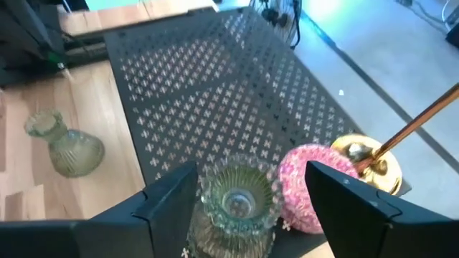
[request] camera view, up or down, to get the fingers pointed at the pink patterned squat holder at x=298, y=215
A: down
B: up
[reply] A: down
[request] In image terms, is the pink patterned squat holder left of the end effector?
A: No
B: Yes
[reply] A: No
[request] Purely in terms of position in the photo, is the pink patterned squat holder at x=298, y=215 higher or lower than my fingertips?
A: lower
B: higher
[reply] A: lower
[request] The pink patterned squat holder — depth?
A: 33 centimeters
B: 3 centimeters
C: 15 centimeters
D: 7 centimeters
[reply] C: 15 centimeters
